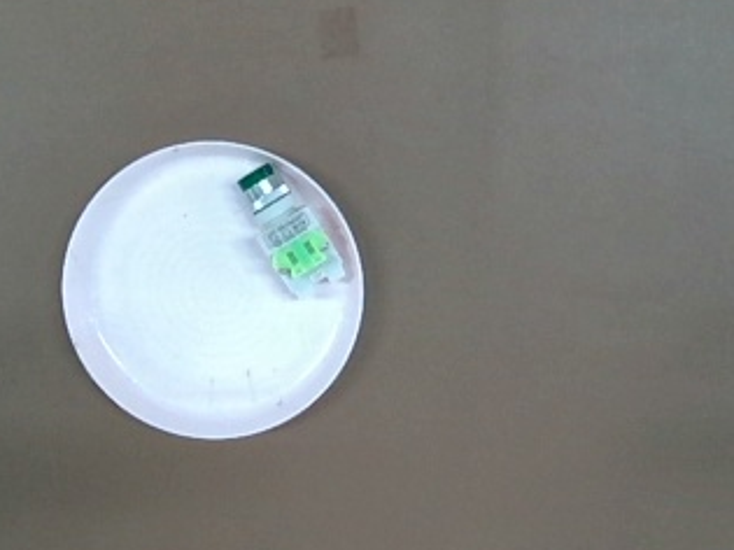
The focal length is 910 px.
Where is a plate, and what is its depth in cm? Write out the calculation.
Position in the image: (185, 325)
Opposite edges: (107, 184), (318, 395)
Apparent size = √((318 − 107)² + (395 − 184)²) = 298 px
True size ≈ 18.4 cm
Distance = focal length × true size ÷ apparent size = 910 × 18.4 ÷ 298 = 56.2 cm
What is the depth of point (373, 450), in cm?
58.7
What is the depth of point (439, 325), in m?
0.578
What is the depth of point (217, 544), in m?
0.592
